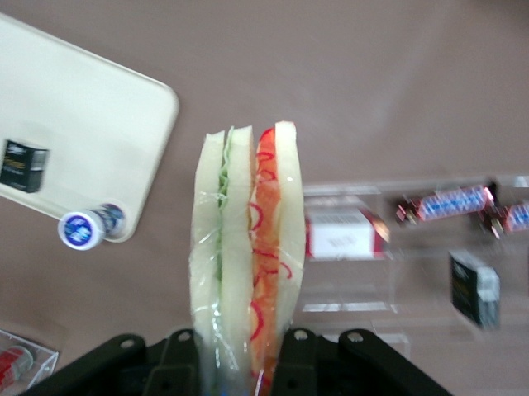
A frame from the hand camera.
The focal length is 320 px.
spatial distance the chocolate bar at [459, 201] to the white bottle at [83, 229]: 20.5in
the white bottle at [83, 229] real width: 2.0in
